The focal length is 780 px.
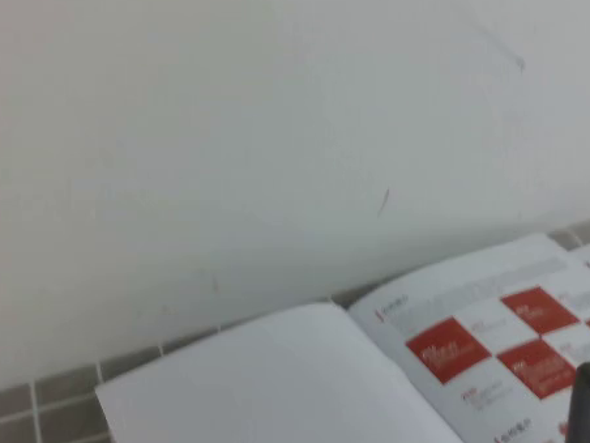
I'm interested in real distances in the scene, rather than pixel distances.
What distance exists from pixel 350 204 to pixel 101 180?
196 mm

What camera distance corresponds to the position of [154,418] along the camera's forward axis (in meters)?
0.556

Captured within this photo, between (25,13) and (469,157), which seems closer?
(25,13)

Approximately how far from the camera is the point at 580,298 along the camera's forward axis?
2.065 feet

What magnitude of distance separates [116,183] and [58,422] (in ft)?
0.631

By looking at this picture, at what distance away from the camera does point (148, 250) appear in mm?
575

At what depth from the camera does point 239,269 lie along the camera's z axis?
618mm

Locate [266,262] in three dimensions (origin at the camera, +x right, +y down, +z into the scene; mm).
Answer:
(-22, 32, 623)

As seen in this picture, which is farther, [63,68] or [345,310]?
[345,310]

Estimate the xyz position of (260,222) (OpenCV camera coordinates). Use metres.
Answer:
(-0.026, 0.001, 0.598)

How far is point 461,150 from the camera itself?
627 mm

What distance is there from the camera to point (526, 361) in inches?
22.23

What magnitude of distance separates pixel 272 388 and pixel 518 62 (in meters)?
0.308

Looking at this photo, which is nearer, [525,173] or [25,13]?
[25,13]

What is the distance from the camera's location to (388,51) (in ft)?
1.790

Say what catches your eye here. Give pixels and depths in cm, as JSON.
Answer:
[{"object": "page", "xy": [495, 340], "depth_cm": 58.3}]

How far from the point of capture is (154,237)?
0.570m

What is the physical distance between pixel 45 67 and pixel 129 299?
0.202 meters
